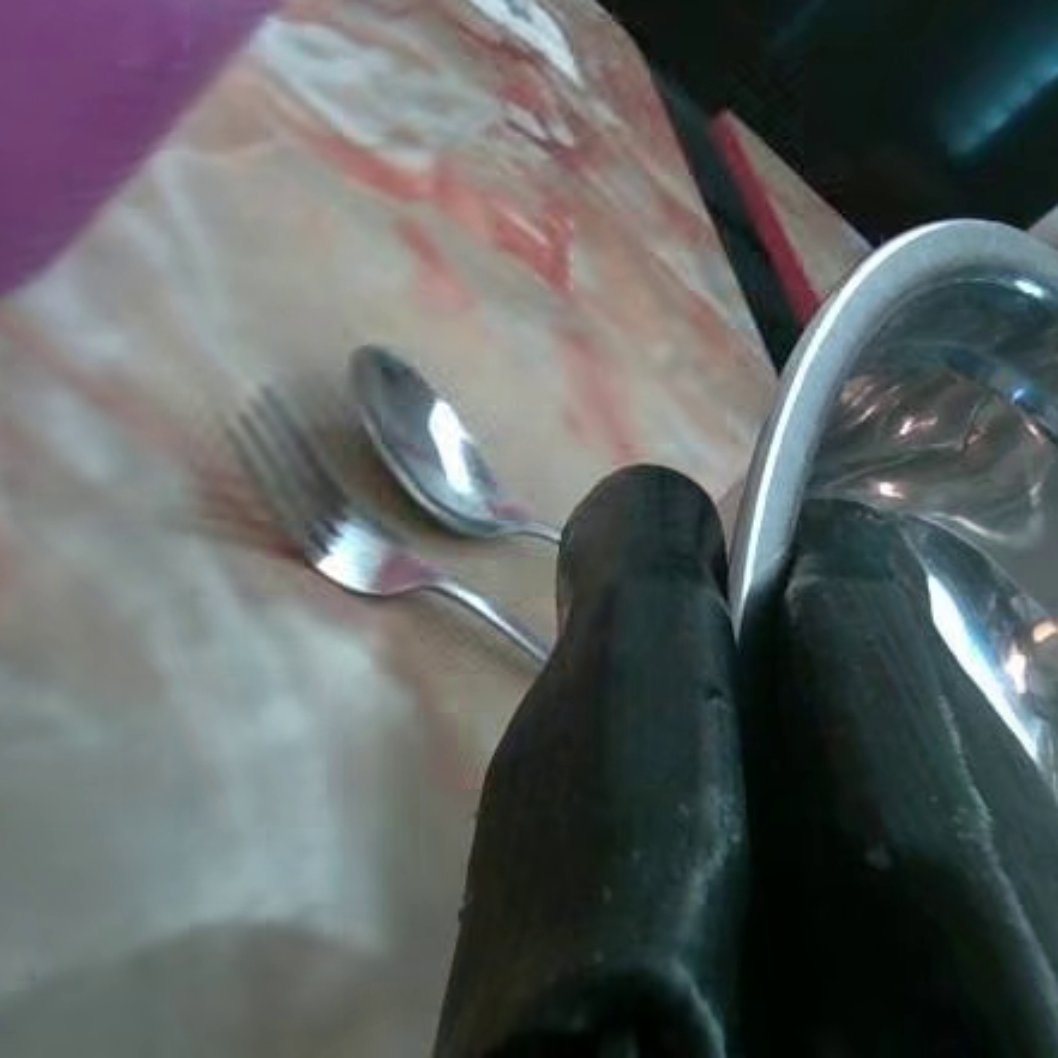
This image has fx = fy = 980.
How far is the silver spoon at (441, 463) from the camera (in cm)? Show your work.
True size ≈ 5.7 cm
Opposite edges: (350, 355), (502, 535)
Apparent size = sqrt((502 - 350)^2 + (535 - 355)^2) = 236 px
Distance = focal length * true size / apparent size = 980 * 5.7 / 236 = 23.7 cm
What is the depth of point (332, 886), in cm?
16.4
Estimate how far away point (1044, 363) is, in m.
0.153
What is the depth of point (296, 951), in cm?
15.3
